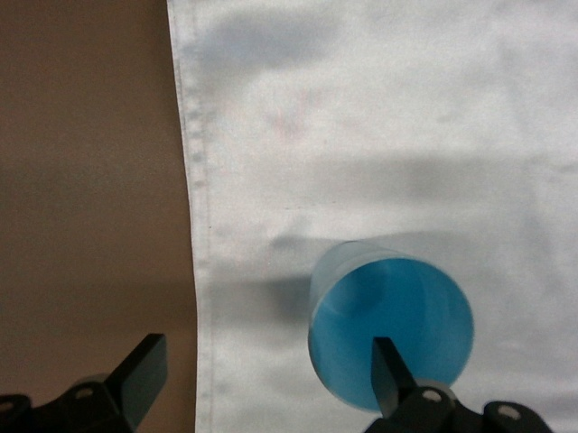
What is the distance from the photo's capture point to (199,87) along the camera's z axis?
209mm

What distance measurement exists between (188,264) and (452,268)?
18.1cm

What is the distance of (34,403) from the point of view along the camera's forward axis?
24.1 centimetres

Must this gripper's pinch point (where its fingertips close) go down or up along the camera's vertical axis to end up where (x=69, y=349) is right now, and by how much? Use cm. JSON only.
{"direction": "down", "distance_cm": 2.6}

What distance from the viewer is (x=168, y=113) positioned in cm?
22.3

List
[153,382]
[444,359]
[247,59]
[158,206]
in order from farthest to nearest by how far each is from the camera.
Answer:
1. [158,206]
2. [247,59]
3. [444,359]
4. [153,382]

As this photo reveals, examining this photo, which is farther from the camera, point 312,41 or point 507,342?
point 507,342

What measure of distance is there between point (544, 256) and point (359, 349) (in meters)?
0.15

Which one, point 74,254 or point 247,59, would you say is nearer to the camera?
point 247,59

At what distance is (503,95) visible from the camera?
8.95 inches

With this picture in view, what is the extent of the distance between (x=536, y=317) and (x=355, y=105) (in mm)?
198

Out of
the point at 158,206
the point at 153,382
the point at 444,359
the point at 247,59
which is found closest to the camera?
the point at 153,382

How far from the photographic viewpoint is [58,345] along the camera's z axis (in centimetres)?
23.7

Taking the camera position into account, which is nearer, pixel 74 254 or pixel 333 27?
pixel 333 27

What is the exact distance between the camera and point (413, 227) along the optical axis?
0.24 m

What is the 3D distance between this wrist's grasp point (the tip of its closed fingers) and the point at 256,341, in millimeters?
78

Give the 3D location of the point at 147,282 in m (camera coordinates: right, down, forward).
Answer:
(-0.097, 0.042, 0.235)

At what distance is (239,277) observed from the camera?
23.5cm

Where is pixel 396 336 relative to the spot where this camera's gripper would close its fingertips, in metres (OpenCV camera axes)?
(0.073, 0.007, 0.044)

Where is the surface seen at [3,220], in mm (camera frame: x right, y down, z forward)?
(-187, 0, 225)

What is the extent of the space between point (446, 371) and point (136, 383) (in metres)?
0.14

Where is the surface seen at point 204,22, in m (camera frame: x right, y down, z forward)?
(-0.049, -0.112, 0.196)

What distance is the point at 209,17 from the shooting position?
19.6 centimetres

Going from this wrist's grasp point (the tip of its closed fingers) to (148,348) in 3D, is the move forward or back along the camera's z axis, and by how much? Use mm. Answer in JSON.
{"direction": "back", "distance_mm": 30}

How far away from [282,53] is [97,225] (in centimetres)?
16.1

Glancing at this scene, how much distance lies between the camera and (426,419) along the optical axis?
3.70 inches

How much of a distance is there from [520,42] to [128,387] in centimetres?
28.4
